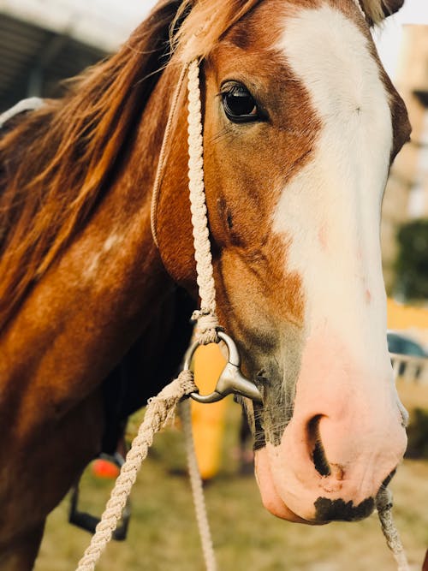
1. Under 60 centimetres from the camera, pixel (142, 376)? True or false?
false
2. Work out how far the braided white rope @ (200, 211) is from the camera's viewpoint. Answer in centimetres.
Relative to the camera, the braided white rope @ (200, 211) sits at a depth of 100.0 centimetres.
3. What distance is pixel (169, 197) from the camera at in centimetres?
Pixel (169, 197) has a depth from the camera of 107.1 centimetres.
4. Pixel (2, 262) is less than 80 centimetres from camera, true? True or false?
false
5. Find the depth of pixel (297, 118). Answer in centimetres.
Relative to the camera, pixel (297, 118) sits at a depth of 93.0 centimetres.
